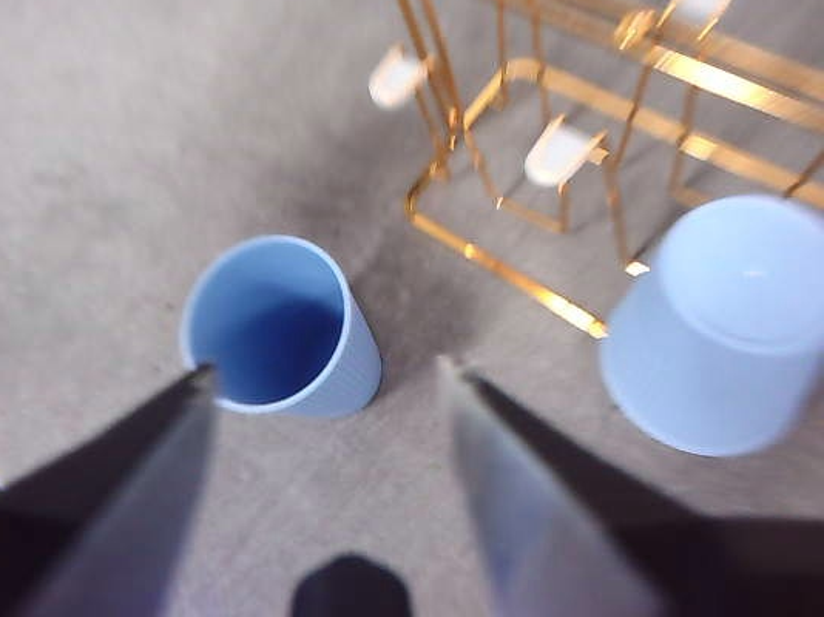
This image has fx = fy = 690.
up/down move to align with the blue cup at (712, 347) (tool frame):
Down by 42 mm.
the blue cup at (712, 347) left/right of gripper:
Right.
